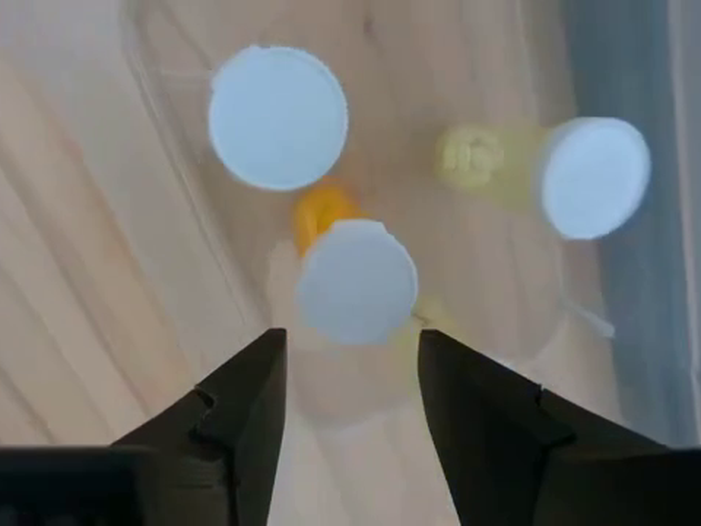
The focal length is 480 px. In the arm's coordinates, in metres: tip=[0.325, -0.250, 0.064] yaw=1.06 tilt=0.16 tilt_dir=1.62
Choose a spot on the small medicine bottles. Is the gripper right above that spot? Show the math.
Small medicine bottles: pixel (358, 281)
Spot straight below the gripper: (359, 344)
Error right in the picture: about -0.001 m
Error up in the picture: about 0.017 m
Picture right, in the arm's axes = (cos(yaw), sin(yaw)) = (cos(1.06), sin(1.06)) = (0.489, 0.872)
Picture up, in the arm's axes = (-sin(yaw), cos(yaw)) = (-0.872, 0.489)
Move = error right * picture right + error up * picture up = -0.001 * (0.489, 0.872) + 0.017 * (-0.872, 0.489) = (-0.015, 0.007) m
New position = tip + move = (0.325, -0.250) + (-0.015, 0.007) = (0.310, -0.243) m
Length of the move = sqrt((-0.015)^2 + 0.007^2) = 0.017 m
Lined up (within 0.02 m)? 0.017 < 0.02, so yes
